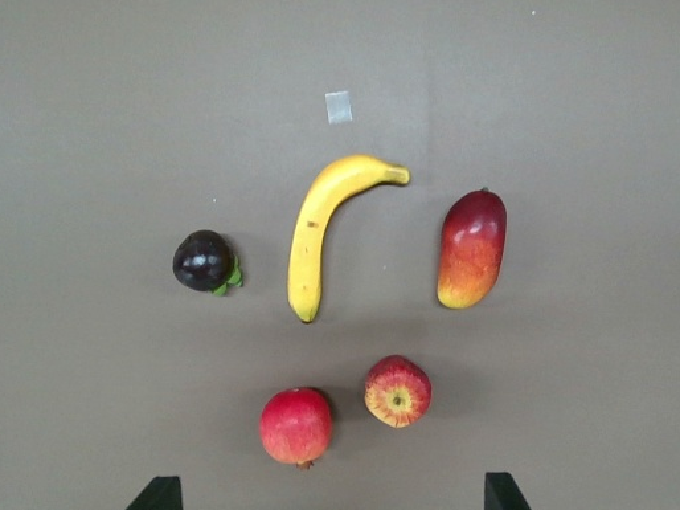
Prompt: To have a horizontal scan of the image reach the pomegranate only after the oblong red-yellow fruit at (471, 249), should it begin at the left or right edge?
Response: right

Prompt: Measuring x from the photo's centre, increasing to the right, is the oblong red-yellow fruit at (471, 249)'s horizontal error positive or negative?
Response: positive

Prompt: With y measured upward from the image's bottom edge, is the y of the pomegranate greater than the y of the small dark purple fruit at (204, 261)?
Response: no

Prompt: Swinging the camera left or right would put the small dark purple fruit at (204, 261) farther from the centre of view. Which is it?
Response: right

